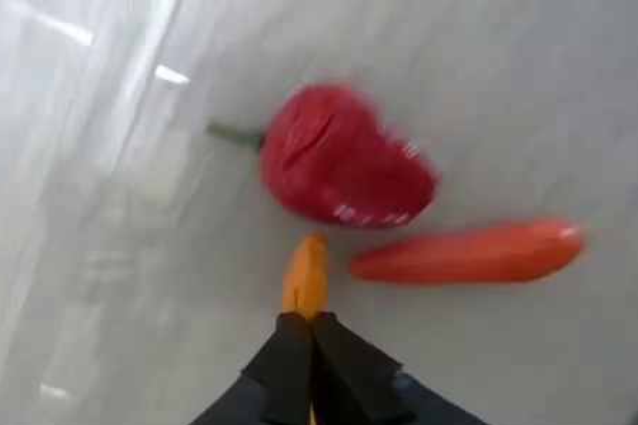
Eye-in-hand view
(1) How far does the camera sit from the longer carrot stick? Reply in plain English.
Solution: In camera coordinates, the longer carrot stick has a depth of 0.110 m.
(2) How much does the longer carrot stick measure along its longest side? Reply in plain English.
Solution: The overall length of the longer carrot stick works out to 0.056 m.
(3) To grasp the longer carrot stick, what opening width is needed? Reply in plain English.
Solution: The physical width of the longer carrot stick comes out to 0.013 m.
